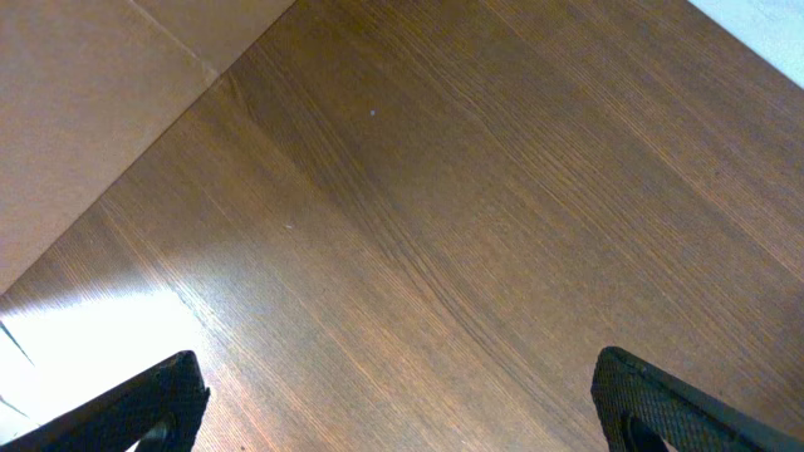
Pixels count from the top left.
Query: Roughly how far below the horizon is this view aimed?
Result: Roughly 81 deg
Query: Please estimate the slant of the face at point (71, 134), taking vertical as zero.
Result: Roughly 2 deg
